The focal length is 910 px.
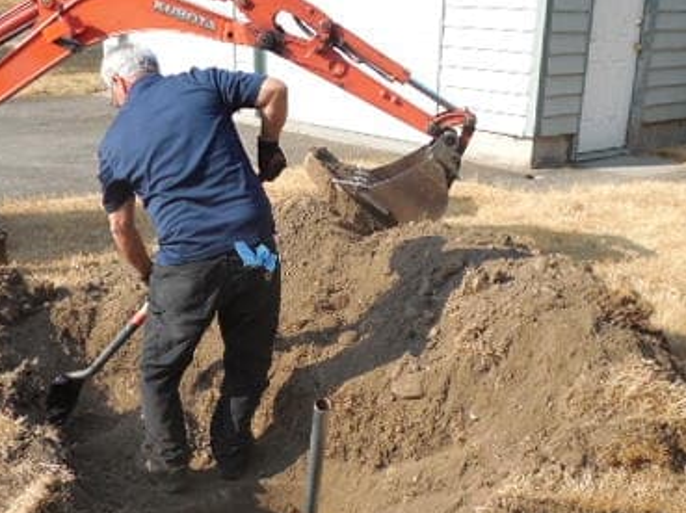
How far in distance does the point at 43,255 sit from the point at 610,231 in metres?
4.47

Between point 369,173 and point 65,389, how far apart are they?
2697 millimetres

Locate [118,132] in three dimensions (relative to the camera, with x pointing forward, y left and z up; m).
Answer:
(3.95, 0.97, 0.53)

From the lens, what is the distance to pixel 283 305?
5.15m

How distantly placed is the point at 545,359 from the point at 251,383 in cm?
136

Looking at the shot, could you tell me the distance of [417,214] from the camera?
621cm

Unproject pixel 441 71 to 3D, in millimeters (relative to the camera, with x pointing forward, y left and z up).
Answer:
(10629, -1117, 2096)

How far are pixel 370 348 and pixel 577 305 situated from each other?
1048 millimetres

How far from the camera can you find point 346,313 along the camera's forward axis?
16.5ft

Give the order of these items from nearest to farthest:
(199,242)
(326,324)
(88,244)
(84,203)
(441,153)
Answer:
(199,242)
(326,324)
(441,153)
(88,244)
(84,203)

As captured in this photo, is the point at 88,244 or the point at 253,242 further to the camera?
the point at 88,244

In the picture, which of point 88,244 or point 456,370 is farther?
point 88,244

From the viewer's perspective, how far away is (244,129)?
13.1 m

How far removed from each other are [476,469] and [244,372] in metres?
1.15

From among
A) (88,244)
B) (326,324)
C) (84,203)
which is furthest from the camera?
(84,203)

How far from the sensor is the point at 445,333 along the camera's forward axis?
4.51 m

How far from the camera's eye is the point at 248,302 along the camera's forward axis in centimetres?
408

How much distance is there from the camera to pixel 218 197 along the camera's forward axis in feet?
12.9

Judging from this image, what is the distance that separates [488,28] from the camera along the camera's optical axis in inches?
393

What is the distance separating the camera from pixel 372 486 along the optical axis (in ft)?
13.7

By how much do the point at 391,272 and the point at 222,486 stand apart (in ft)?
5.07

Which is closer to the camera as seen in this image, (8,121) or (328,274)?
(328,274)

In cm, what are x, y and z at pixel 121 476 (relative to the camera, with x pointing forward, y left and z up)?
(426, 106, -105)
